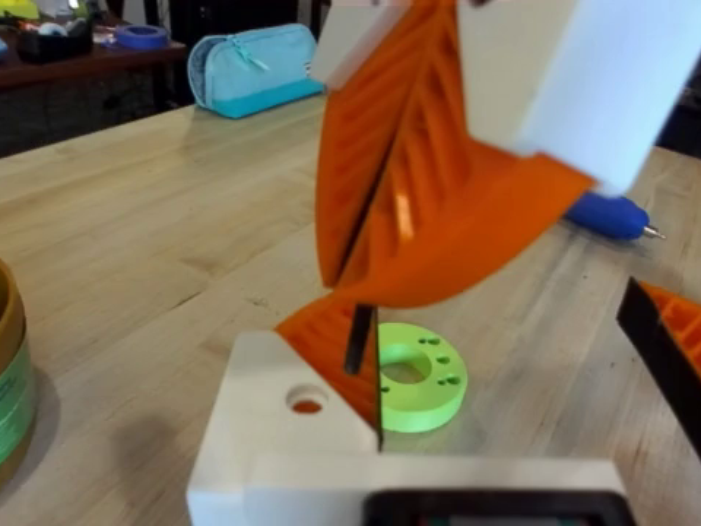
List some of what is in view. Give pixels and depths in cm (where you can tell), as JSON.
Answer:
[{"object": "bucket", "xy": [3, 364], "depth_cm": 25.2}, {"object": "thin dark screw", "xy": [358, 339]}]

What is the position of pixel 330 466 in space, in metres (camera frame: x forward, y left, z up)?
(0.071, 0.003, -0.027)

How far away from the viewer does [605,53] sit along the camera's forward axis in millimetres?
92

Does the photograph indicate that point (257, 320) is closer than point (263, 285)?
Yes

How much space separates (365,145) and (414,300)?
4.9cm

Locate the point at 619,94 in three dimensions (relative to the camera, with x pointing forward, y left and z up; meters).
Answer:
(0.096, -0.050, 0.031)

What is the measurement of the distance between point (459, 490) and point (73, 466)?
0.988 feet

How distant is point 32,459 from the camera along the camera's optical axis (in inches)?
11.91

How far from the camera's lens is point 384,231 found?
13.3cm

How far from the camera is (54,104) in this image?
7.669ft

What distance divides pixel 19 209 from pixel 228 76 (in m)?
0.324

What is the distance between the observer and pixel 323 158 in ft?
0.544

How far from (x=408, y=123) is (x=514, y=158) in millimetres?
38

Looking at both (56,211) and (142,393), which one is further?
(56,211)

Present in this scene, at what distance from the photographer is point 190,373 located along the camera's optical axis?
36.2cm

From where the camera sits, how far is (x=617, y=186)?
0.108 metres

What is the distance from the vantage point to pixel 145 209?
1.718 ft

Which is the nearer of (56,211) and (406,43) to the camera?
(406,43)
